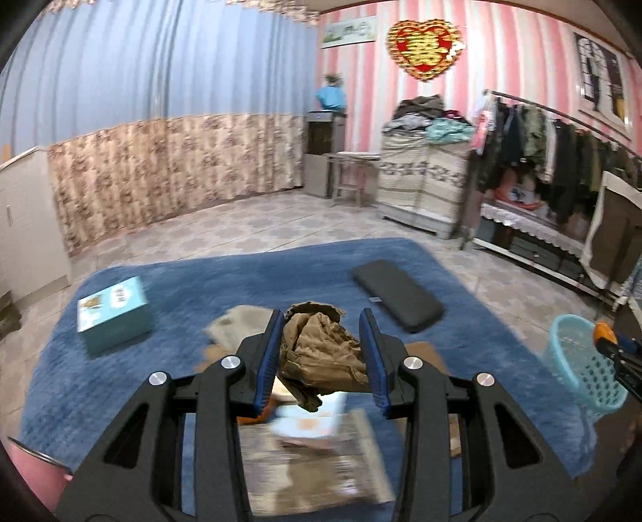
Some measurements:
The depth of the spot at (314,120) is 257.2 centimeters.
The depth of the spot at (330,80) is 242.4 centimeters.
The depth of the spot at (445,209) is 184.5 centimeters.
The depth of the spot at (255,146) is 248.0 centimeters.
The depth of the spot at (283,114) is 251.5 centimeters.
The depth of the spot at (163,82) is 143.1 centimeters.
